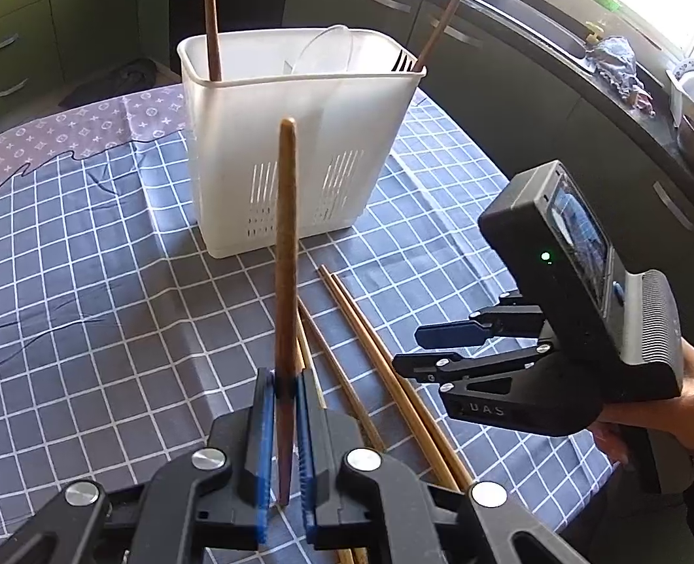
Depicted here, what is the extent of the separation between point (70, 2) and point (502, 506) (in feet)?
6.125

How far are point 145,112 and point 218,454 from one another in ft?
1.360

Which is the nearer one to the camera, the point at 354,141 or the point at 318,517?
the point at 318,517

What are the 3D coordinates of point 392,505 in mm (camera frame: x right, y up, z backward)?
(10, -43, -69)

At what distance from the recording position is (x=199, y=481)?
0.069 meters

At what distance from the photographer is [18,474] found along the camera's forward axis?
0.173m

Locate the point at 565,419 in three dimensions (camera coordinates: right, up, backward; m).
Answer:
(0.102, -0.061, -0.157)

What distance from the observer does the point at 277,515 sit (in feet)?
0.704

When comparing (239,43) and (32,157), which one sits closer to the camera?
(239,43)

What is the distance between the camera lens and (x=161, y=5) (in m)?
1.224

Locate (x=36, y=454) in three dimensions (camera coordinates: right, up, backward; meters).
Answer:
(-0.196, -0.115, -0.185)

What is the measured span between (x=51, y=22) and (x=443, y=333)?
1.776 meters

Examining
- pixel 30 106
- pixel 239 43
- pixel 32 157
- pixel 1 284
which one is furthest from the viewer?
pixel 30 106

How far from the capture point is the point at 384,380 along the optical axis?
28.2 centimetres

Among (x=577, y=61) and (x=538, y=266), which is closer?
(x=538, y=266)

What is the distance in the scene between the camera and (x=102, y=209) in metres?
0.296

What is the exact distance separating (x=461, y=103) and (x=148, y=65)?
151.7cm

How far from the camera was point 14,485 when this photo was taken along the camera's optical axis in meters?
0.168

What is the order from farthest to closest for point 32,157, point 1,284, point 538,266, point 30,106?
point 30,106 → point 32,157 → point 1,284 → point 538,266

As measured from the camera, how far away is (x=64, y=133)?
0.333 meters

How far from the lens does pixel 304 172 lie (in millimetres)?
256

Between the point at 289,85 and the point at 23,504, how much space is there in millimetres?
302

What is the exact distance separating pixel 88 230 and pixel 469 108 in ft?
2.783
